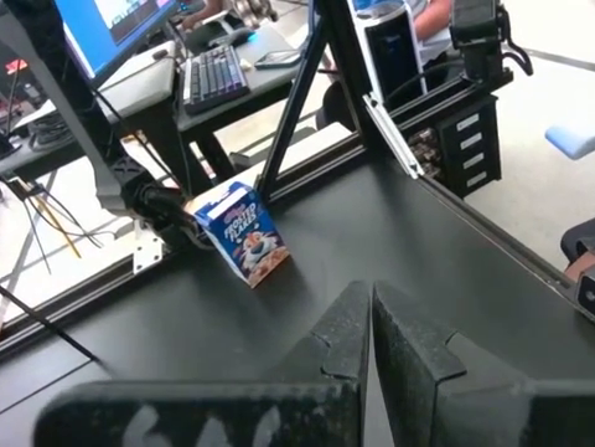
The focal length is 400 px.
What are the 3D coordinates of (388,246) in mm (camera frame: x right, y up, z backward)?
(117, -29, -505)

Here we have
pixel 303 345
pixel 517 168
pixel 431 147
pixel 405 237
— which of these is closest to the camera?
pixel 303 345

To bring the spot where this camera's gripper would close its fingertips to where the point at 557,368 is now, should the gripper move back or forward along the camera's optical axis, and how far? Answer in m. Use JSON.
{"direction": "forward", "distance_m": 0.212}

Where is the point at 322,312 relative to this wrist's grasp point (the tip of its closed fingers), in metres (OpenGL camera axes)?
(0.011, -0.084, -0.362)

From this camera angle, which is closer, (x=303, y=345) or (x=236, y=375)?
(x=303, y=345)

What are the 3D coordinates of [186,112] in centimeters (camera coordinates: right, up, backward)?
(-26.2, 26.5, -98.6)

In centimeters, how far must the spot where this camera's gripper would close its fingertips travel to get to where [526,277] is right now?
36.0

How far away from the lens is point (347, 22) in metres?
0.55

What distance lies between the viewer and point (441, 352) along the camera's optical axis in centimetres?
6.4

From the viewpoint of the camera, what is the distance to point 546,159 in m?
1.64

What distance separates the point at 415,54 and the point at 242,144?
183.6cm

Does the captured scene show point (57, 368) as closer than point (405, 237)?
No

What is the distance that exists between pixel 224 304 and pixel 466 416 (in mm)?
517

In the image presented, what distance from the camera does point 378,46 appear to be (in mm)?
1053

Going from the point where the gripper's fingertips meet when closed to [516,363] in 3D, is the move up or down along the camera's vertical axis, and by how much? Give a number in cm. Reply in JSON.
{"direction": "down", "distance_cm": 10.4}

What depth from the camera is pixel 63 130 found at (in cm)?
94.8

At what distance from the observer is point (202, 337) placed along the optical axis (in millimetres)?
515

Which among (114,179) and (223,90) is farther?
(223,90)

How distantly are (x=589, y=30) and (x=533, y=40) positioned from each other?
1.003 ft

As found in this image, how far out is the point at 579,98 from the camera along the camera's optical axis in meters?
1.84

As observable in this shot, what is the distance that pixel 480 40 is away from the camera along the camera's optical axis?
0.65 metres

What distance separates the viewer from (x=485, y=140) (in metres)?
0.72

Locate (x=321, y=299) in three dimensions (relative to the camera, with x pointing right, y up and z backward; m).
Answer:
(0.030, -0.092, -0.484)

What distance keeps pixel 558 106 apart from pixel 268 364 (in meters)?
2.08

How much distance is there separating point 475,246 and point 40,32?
54.7cm

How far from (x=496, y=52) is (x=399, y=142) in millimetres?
255

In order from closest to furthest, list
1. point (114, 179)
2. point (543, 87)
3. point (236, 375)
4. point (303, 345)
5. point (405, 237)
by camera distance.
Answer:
1. point (303, 345)
2. point (236, 375)
3. point (405, 237)
4. point (114, 179)
5. point (543, 87)
